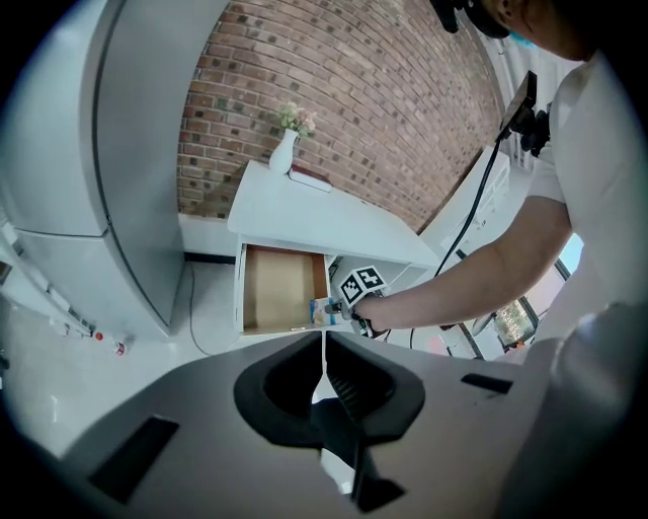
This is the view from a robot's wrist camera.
Query: How far is the spot at pixel [285, 184] from me, looking through this camera, in m?
Result: Maybe 0.62 metres.
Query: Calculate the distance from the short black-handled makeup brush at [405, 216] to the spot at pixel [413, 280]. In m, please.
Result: I can't spot any short black-handled makeup brush.
Query: The spot at pixel [303, 254] to the spot at pixel [232, 273], how far, in m?
Result: approx 0.77 metres
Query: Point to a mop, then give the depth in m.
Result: The camera can't see the mop from here.
